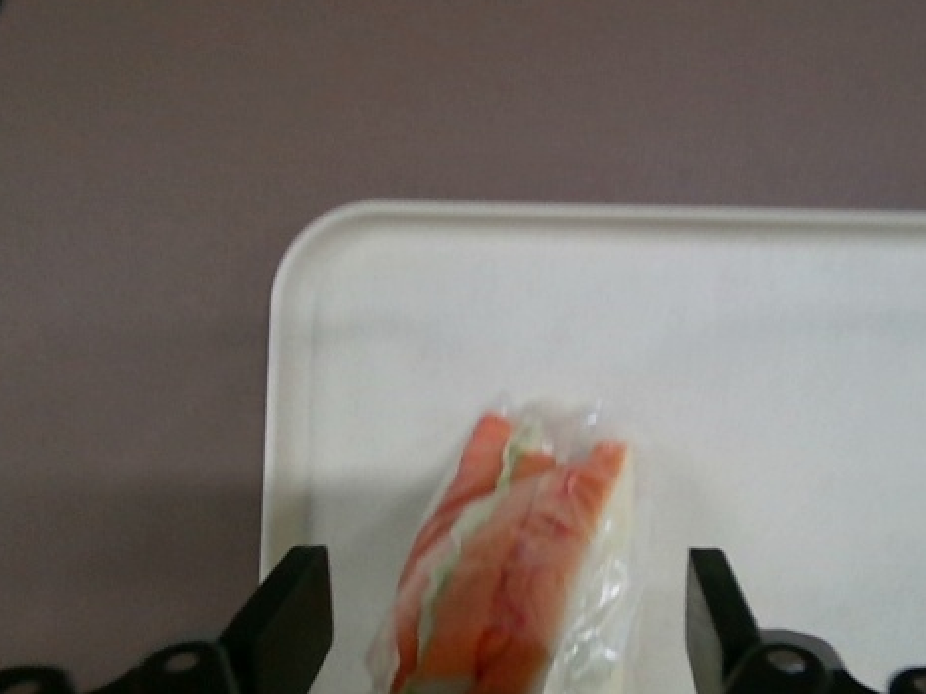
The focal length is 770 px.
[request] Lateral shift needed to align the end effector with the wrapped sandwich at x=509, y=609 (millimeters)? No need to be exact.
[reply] Left by 1 millimeter
